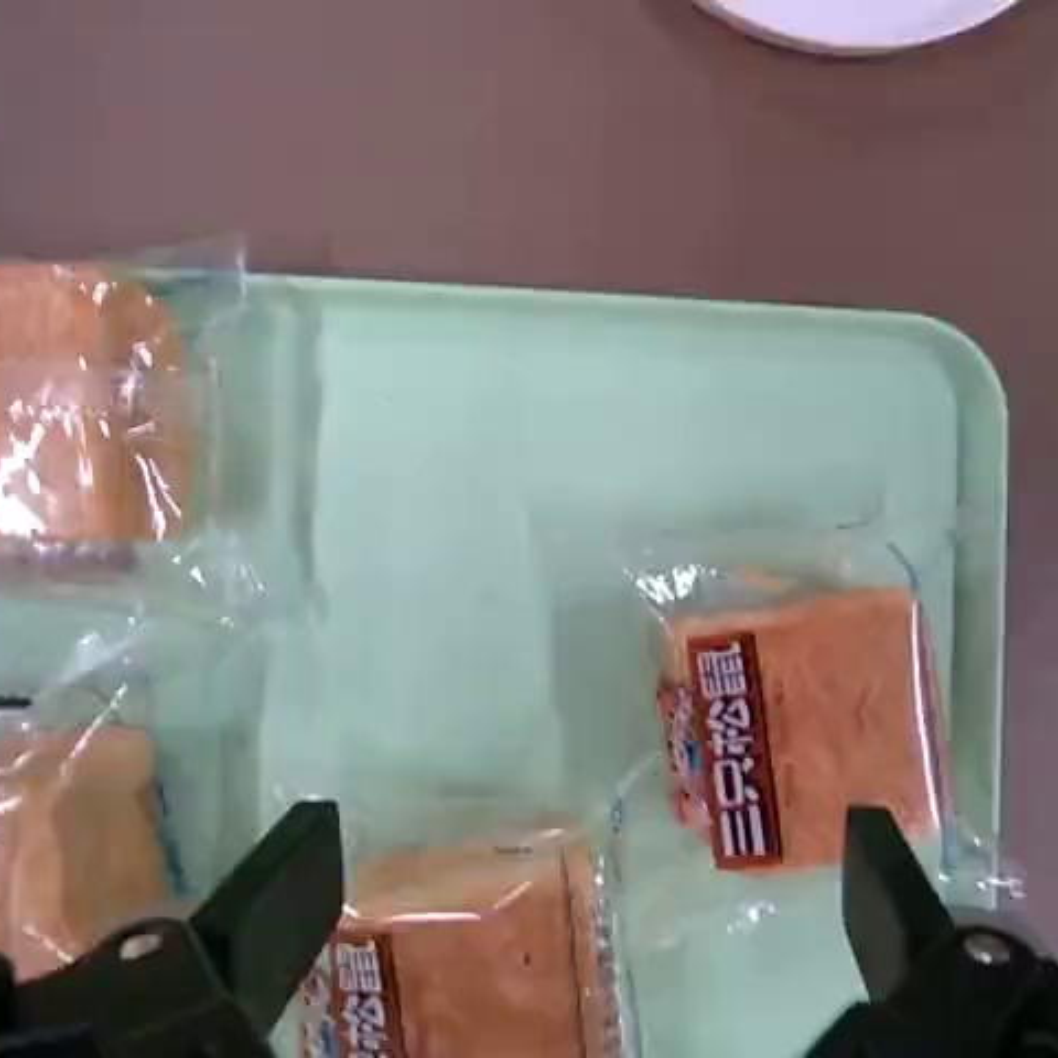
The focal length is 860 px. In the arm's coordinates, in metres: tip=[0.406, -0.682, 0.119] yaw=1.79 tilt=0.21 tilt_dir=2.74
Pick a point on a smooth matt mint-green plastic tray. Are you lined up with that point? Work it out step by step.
Smooth matt mint-green plastic tray: at (503, 430)
Going straight down, the gripper lands at: (578, 714)
Offset right in the image: about -0.024 m
Offset up in the image: about 0.090 m
Image right, in the arm's axes = (cos(yaw), sin(yaw)) = (cos(1.79), sin(1.79)) = (-0.217, 0.976)
Image up, in the arm's axes = (-sin(yaw), cos(yaw)) = (-0.976, -0.217)
Move = offset right * image right + offset up * image up = -0.024 * (-0.217, 0.976) + 0.090 * (-0.976, -0.217) = (-0.083, -0.043) m
New position = tip + move = (0.406, -0.682) + (-0.083, -0.043) = (0.323, -0.725) m
Length of the move = sqrt((-0.083)^2 + (-0.043)^2) = 0.093 m
Lined up (within 0.02 m)? 0.093 >= 0.02, so no
